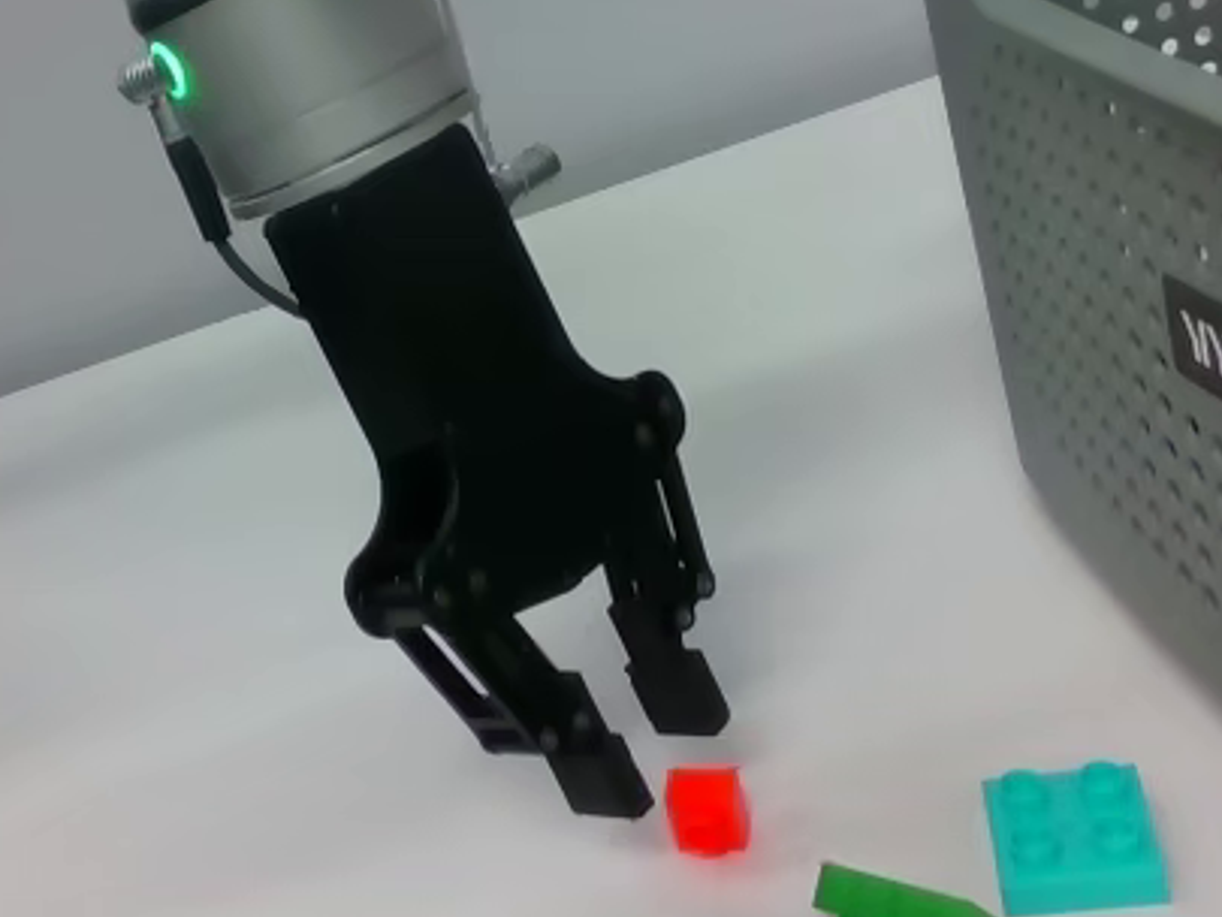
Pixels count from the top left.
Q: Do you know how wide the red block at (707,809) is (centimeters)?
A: 1.7cm
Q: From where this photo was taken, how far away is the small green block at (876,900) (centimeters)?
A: 36.6cm
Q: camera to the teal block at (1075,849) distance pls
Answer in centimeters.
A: 36.9cm
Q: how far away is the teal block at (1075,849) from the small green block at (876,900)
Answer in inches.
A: 1.6in
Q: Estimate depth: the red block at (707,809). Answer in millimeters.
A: 403mm
